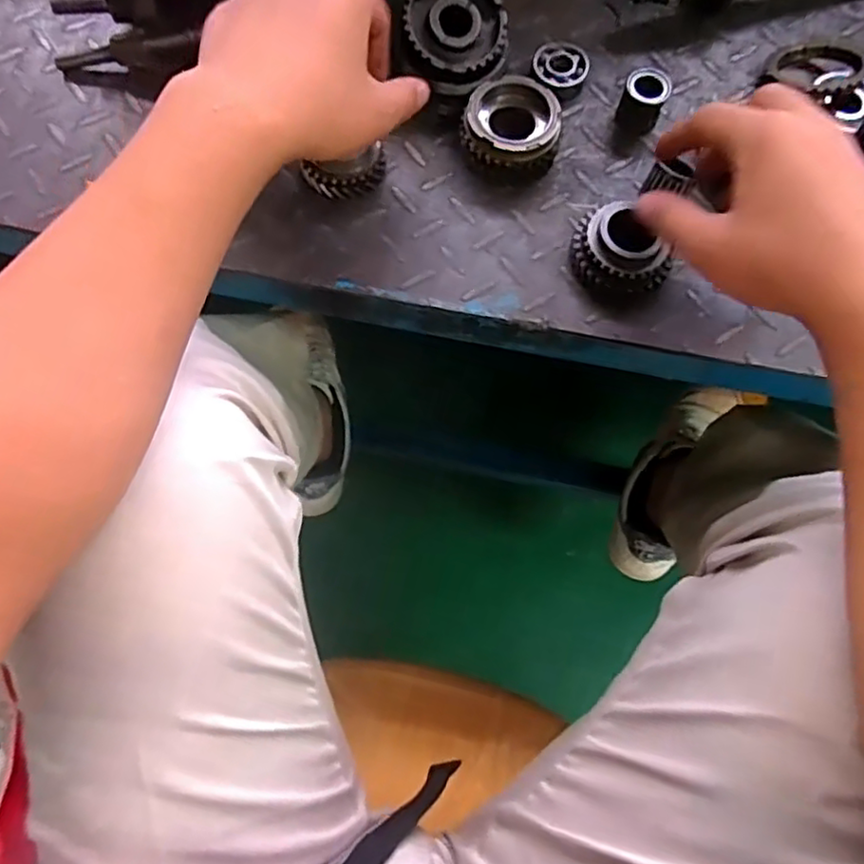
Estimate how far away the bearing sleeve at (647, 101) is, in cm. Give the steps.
Edge pixels: (657, 70), (626, 131)
Actual size ≈ 4.8 cm
Apparent size = sqrt((657 - 626)^2 + (131 - 70)^2) = 68 px
Focal length ≈ 630 px
Distance = focal length * actual size / apparent size = 630 * 4.8 / 68 = 44.5 cm
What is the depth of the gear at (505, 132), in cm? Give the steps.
Edge pixels: (511, 75), (511, 177)
Actual size ≈ 6.8 cm
Apparent size = 177 - 75 = 102 px
Distance = focal length * actual size / apparent size = 630 * 6.8 / 102 = 42.0 cm
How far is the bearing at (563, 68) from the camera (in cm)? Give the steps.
Edge pixels: (530, 70), (589, 70)
Actual size ≈ 4.3 cm
Apparent size = 589 - 530 = 59 px
Distance = focal length * actual size / apparent size = 630 * 4.3 / 59 = 45.9 cm
